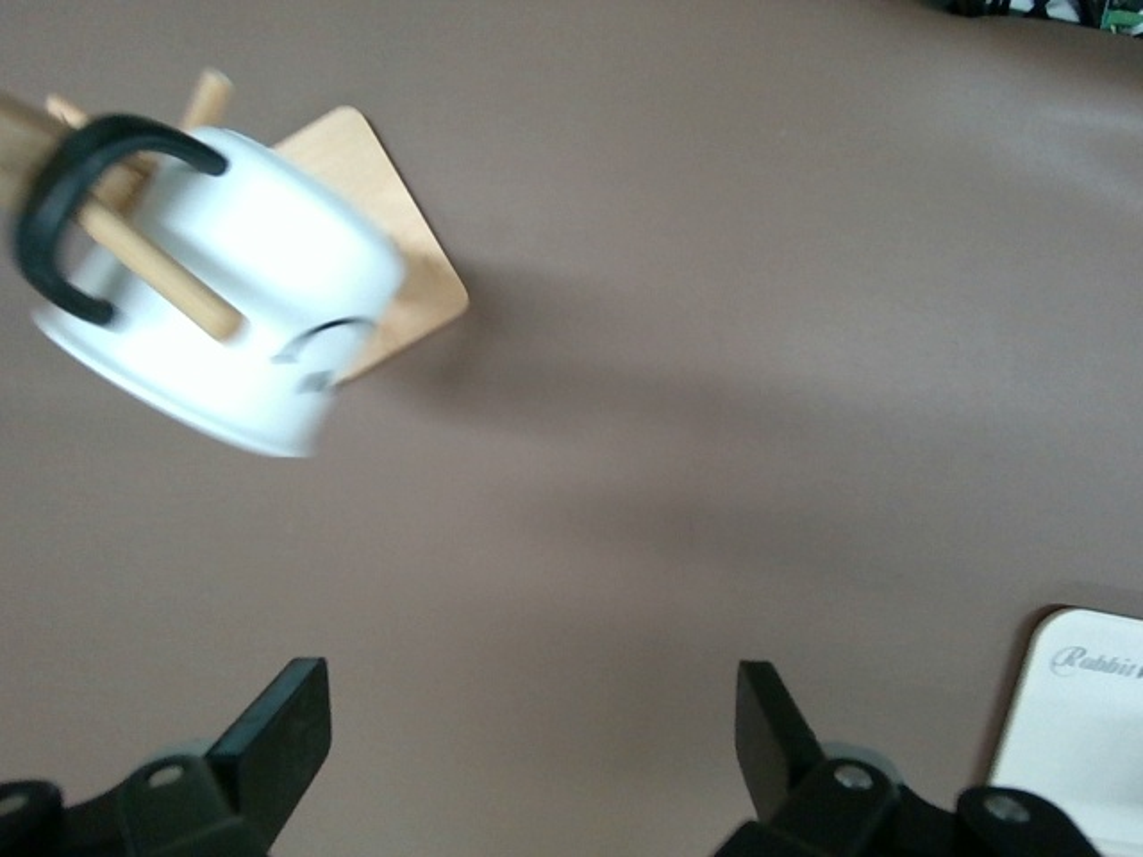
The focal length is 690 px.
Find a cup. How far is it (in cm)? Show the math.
Pixel: (311, 275)
Opposite edges: (155, 408), (309, 177)
Size in pixels = √((309 - 155)² + (408 - 177)²) = 278 px
True size ≈ 9.0 cm
Depth = focal length · true size / size in pixels = 690 · 9.0 / 278 = 22.3 cm
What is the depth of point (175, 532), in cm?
51.7
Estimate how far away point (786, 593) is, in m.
0.554
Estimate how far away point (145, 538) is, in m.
0.516
